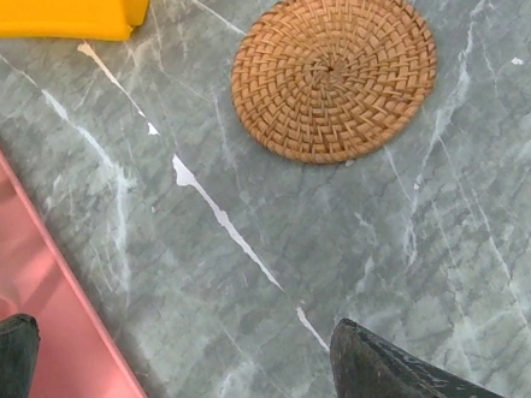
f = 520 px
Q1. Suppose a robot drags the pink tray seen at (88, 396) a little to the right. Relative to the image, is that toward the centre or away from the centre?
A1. toward the centre

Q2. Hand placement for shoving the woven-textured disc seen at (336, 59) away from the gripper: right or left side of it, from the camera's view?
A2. left

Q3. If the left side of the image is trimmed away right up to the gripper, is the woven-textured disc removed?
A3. no

